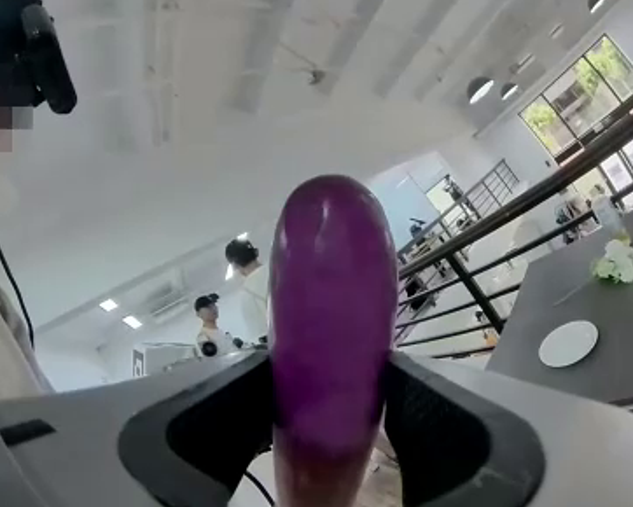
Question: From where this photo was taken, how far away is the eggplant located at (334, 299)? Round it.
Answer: Roughly 8 cm.

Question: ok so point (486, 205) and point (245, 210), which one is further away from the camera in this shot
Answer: Point (486, 205).

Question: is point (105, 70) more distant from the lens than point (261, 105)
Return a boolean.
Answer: False

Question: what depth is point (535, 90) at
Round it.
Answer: Roughly 452 cm.

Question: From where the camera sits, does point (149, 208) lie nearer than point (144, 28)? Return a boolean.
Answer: False

